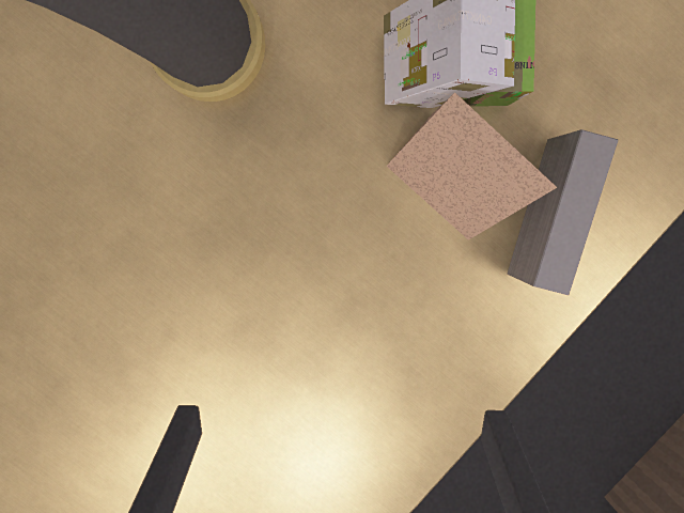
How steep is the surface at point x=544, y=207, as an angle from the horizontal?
90 degrees
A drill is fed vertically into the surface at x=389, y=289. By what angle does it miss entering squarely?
0 degrees
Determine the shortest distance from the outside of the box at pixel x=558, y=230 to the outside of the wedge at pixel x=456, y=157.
0.014 metres
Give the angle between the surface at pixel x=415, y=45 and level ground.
61 degrees
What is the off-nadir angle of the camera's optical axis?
7 degrees
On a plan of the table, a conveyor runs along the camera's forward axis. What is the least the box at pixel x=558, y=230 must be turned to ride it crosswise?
75 degrees
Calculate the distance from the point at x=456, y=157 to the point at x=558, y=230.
0.088 metres
